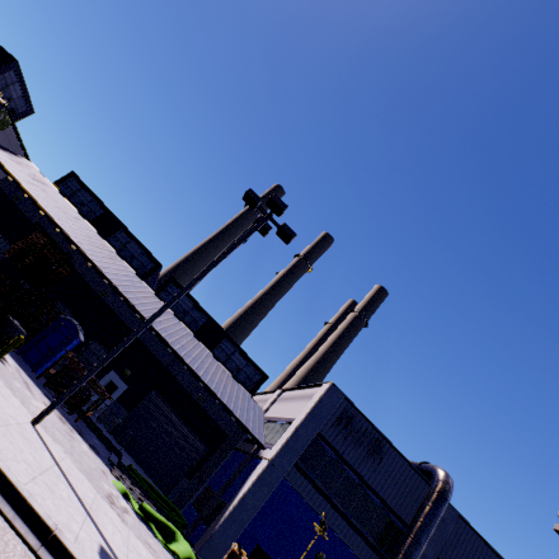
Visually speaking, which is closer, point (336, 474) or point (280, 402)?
point (336, 474)

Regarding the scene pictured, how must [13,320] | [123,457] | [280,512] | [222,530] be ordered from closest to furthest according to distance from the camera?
[13,320] → [222,530] → [280,512] → [123,457]

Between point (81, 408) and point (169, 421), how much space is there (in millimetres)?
6034

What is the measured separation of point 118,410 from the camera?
24966 mm

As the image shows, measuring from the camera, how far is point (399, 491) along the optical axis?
21.8m

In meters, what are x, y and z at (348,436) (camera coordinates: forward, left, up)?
(21.77, -3.37, -7.93)

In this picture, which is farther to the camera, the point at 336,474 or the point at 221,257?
the point at 336,474

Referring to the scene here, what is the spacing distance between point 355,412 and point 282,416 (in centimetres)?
472

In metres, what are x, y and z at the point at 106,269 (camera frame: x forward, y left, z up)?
(22.03, 9.84, 0.54)

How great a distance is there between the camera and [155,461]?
25122 mm

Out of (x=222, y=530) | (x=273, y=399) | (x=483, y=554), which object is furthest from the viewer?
(x=273, y=399)

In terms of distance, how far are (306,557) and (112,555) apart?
1391cm

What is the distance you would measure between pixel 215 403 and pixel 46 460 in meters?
18.3

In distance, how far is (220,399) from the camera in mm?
21246

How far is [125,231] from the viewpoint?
31.3m

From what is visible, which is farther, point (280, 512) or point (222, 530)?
point (280, 512)

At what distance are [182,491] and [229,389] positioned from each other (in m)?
6.76

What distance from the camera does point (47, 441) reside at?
1065cm

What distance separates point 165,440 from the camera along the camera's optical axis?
1010 inches

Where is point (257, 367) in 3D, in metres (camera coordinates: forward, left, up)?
(31.73, 1.91, -6.71)

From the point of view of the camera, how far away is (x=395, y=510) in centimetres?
2147

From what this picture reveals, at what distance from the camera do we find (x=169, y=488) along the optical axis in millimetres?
24985

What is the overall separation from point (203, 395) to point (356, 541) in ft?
38.5
